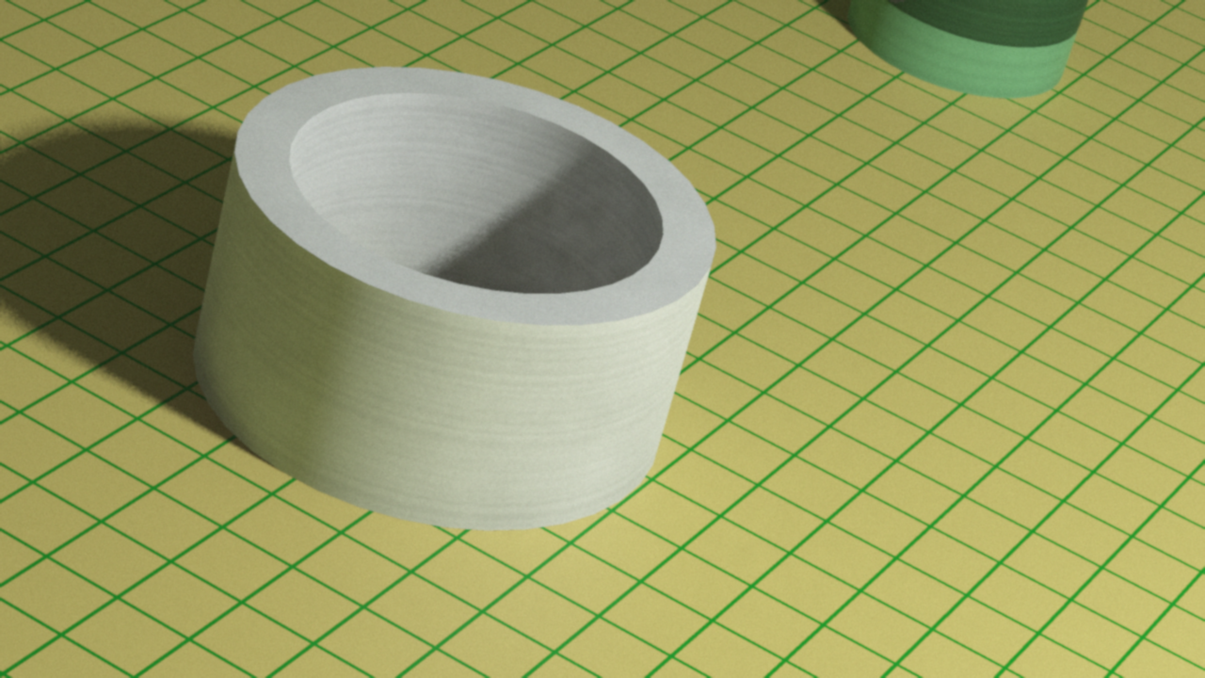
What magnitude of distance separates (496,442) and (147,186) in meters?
0.132

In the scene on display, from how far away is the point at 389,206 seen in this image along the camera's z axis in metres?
0.742

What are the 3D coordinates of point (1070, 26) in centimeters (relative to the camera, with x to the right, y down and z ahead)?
(12.0, -8.0, 90.5)

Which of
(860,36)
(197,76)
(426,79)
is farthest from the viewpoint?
(860,36)

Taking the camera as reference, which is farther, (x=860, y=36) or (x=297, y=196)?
(x=860, y=36)

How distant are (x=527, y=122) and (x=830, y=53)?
188 mm

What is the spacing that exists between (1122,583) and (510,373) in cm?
14.4

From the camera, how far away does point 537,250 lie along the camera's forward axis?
0.745 m

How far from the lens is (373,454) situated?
67.5 cm

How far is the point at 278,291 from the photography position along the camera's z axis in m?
0.673

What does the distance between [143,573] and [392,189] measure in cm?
12.5

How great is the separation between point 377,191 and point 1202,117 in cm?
27.8

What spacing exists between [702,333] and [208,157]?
11.7cm

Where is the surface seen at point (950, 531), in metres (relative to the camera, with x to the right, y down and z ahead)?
(0.072, 0.040, 0.724)

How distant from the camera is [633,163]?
2.375ft

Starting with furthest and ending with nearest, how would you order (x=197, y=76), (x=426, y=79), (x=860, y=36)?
(x=860, y=36) > (x=197, y=76) > (x=426, y=79)

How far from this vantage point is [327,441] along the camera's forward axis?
67.8 cm

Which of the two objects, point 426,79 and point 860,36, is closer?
point 426,79

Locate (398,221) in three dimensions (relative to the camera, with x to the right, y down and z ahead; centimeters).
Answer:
(-4.3, -2.5, 74.5)

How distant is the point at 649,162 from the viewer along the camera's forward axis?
726 millimetres

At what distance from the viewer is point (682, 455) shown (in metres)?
0.725

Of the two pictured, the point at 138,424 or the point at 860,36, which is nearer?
the point at 138,424

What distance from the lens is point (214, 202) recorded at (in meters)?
0.767
